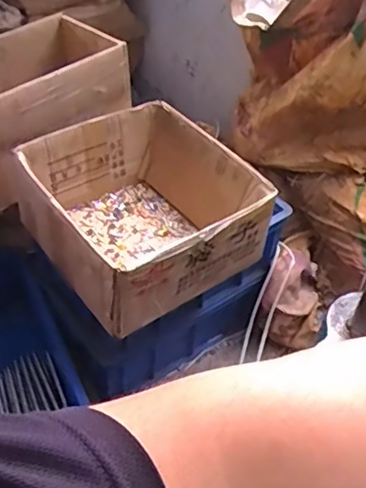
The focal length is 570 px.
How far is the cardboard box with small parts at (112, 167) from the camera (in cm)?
89.2
